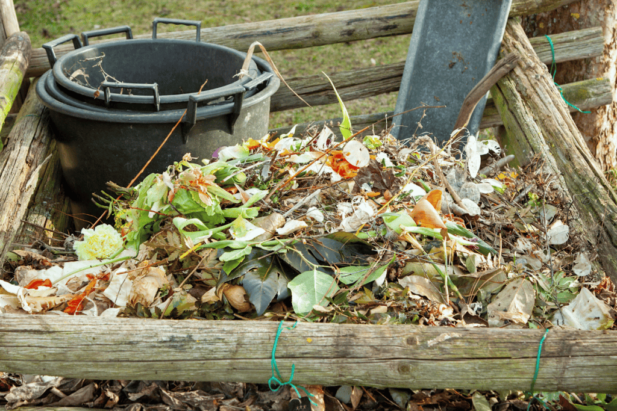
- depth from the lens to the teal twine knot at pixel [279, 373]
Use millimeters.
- approximately 875 mm
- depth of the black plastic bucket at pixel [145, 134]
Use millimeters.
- approximately 1259 mm
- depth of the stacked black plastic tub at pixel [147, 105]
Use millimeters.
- approximately 1262 mm
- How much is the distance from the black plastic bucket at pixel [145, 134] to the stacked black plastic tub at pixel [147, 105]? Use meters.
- approximately 0.055 m
